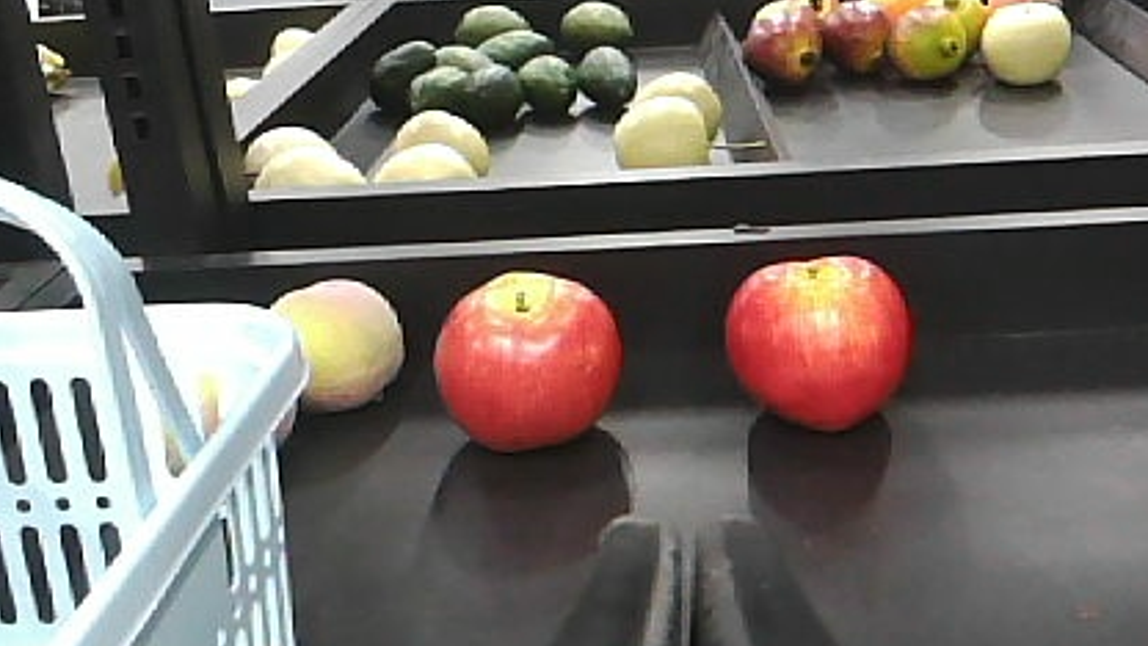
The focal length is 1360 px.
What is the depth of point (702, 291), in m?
0.813
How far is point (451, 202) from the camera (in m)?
0.911
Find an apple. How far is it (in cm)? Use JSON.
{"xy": [528, 357], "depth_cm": 68.6}
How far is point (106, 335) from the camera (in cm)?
37.8
